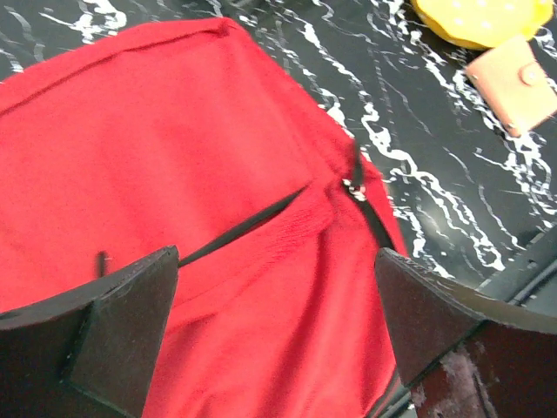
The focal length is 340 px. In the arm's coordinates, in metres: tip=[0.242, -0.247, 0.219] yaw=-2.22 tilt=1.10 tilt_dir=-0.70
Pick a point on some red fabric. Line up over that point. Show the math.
Red fabric: pixel (157, 134)
Going straight down, the gripper lands at: (259, 272)
Error right in the picture: about -0.088 m
Error up in the picture: about 0.110 m
Picture right, in the arm's axes = (cos(yaw), sin(yaw)) = (cos(-2.22), sin(-2.22)) = (-0.605, -0.797)
Picture up, in the arm's axes = (-sin(yaw), cos(yaw)) = (0.797, -0.605)
Move = error right * picture right + error up * picture up = -0.088 * (-0.605, -0.797) + 0.110 * (0.797, -0.605) = (0.141, 0.004) m
New position = tip + move = (0.242, -0.247) + (0.141, 0.004) = (0.383, -0.243) m
Distance to move = sqrt(0.141^2 + 0.004^2) = 0.141 m
Lined up before the move (within 0.02 m)? 0.141 >= 0.02, so no
